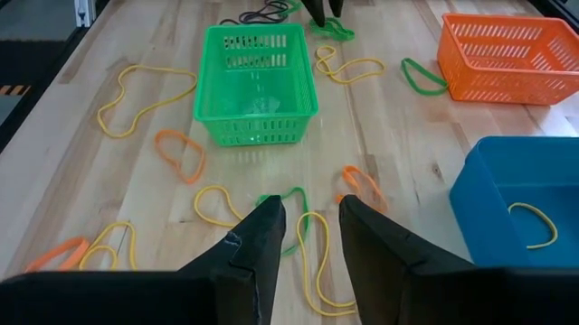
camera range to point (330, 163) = 30.1 cm
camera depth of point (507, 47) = 39.4 cm
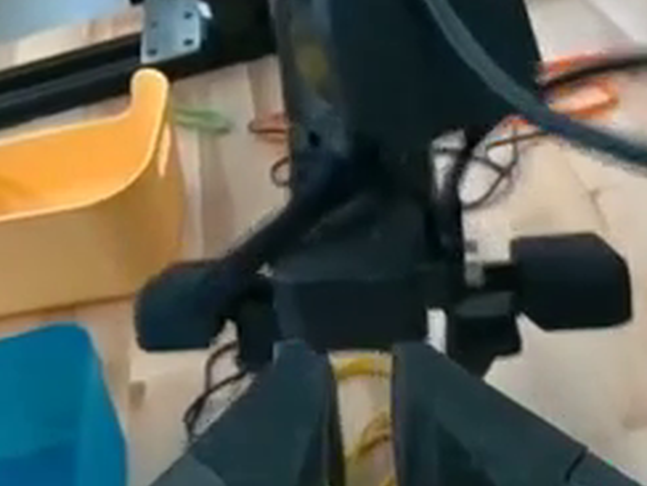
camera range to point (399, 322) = 27.4 cm
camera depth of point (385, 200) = 27.9 cm
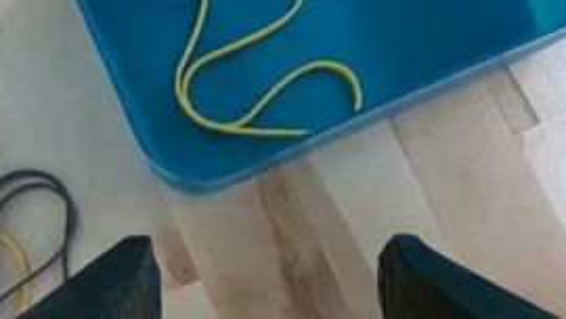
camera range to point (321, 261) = 24.5 cm
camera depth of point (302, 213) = 24.8 cm
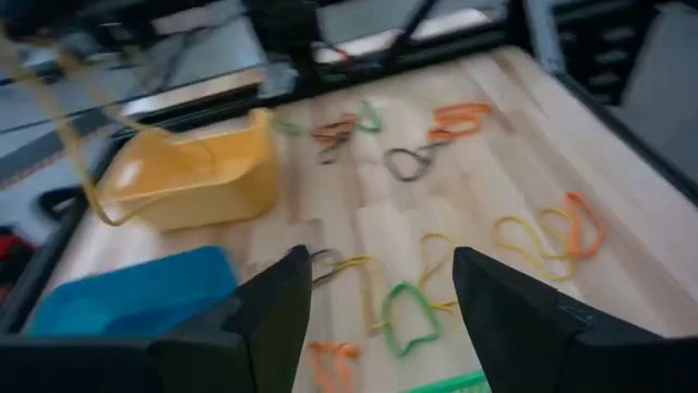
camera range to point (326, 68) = 61.6 cm
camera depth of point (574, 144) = 41.6 cm
